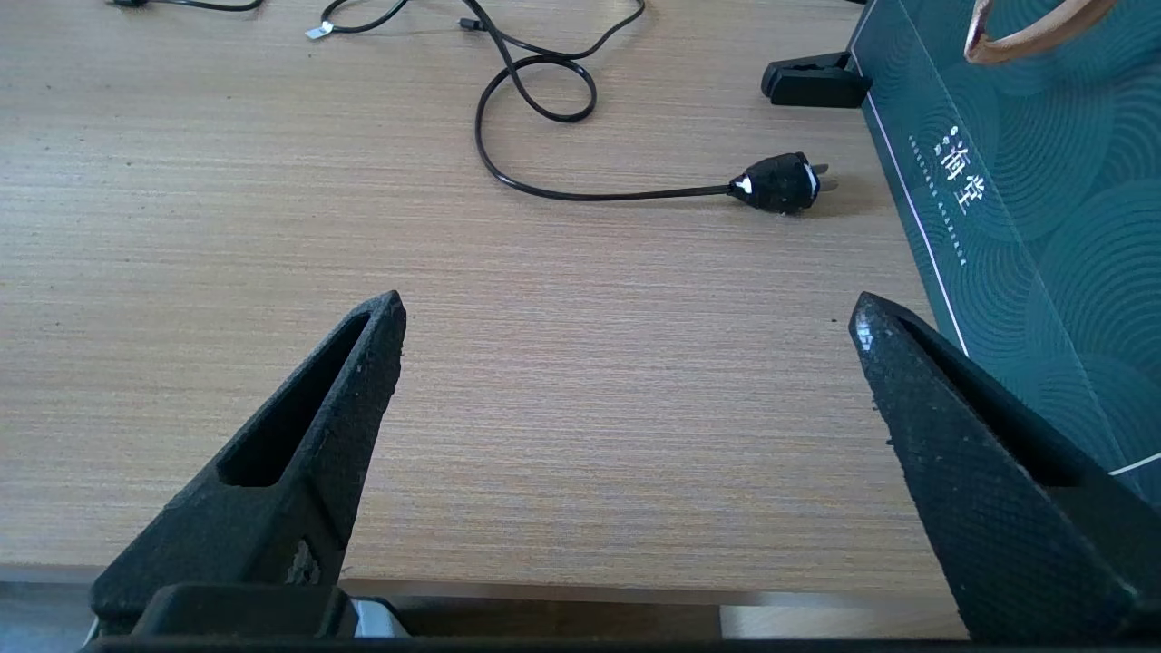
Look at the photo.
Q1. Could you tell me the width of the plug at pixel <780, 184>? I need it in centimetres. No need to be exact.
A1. Somewhere near 4 cm.

